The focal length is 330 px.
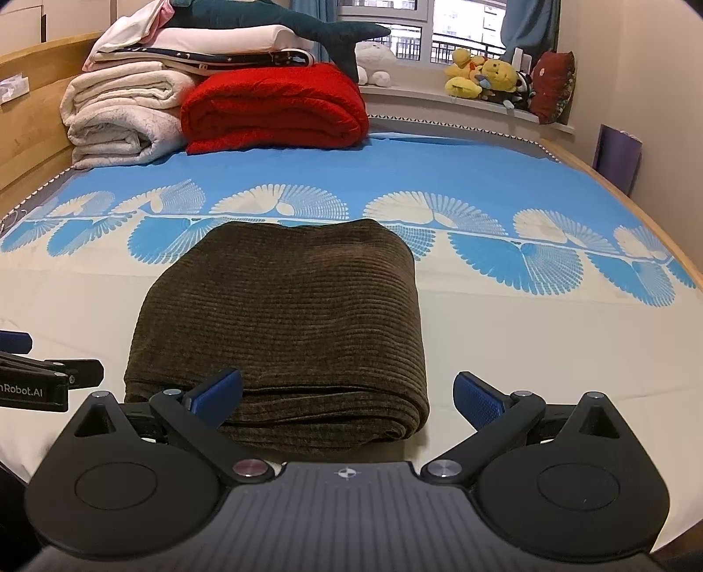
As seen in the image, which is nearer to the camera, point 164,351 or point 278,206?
point 164,351

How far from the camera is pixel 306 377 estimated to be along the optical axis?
0.750 ft

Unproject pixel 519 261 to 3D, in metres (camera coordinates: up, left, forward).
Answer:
(0.053, -0.282, 0.497)

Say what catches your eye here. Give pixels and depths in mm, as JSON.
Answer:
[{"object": "bed sheet", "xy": [527, 351], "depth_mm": 352}, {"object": "red blanket", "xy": [272, 110], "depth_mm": 808}]

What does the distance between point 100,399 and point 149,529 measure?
0.175 feet

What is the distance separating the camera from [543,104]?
3.679ft

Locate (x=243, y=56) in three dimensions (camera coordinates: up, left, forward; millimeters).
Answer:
(740, 334, 786)

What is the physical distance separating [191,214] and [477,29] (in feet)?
7.26

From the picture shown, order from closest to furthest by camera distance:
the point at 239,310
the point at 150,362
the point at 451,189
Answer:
the point at 150,362
the point at 239,310
the point at 451,189

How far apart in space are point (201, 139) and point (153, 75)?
31.5cm

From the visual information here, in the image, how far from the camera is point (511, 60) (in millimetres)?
1331

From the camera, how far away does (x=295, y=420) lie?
218 millimetres

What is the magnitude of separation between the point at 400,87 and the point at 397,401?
1424 mm

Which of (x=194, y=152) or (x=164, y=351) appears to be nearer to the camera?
(x=164, y=351)

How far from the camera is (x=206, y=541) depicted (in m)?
0.04

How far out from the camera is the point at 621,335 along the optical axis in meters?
0.37

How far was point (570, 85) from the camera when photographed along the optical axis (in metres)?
0.99

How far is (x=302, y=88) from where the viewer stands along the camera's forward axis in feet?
2.50
